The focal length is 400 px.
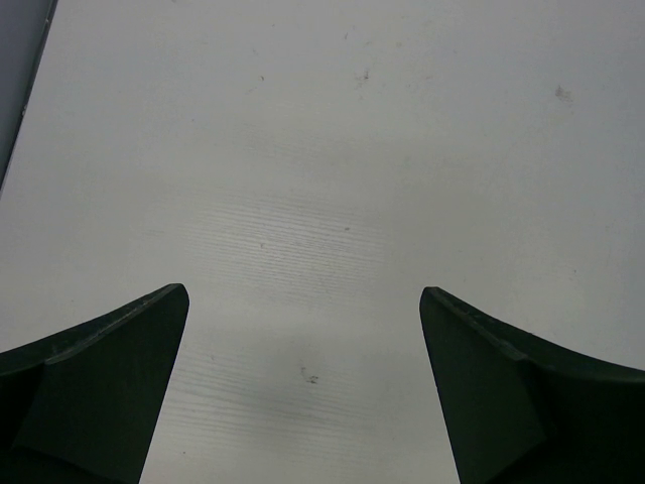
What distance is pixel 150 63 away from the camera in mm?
347

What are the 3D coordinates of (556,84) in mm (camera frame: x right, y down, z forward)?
(231, -159, 376)

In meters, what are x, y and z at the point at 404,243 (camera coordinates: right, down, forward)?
(0.076, -0.005, 0.343)

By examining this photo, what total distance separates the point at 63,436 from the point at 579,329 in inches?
15.37

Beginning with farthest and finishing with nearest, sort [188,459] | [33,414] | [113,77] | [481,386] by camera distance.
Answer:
1. [113,77]
2. [188,459]
3. [481,386]
4. [33,414]

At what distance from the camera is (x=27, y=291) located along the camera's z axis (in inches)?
12.36

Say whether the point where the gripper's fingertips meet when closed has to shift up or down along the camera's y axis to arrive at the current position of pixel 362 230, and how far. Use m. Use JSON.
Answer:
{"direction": "up", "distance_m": 0.033}

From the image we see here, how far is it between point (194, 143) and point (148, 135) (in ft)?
0.130

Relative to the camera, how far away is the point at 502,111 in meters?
0.367

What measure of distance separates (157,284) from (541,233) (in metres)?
0.339

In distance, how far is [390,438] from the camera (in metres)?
0.320

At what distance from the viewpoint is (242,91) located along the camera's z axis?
0.350 m

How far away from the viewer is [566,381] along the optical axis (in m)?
0.063

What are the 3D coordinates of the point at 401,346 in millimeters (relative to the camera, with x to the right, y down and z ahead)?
(71, 82, 331)

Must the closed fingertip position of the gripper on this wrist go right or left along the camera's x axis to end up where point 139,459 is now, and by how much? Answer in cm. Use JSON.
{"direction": "left", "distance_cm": 4.5}

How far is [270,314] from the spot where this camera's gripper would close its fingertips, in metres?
0.183

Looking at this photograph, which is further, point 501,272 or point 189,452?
point 501,272

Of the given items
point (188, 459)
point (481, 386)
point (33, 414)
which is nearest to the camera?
point (33, 414)

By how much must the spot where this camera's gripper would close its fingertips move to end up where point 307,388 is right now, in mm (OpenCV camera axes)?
(-2, 97, 171)

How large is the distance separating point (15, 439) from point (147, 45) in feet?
1.210

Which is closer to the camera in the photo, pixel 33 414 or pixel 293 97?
pixel 33 414

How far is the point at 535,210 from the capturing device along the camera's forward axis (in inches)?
14.04

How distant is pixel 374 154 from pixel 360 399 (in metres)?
0.210

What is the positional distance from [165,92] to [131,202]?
0.336ft

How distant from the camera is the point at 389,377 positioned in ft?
1.071

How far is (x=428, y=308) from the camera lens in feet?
0.459

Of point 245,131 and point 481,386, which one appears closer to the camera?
point 481,386
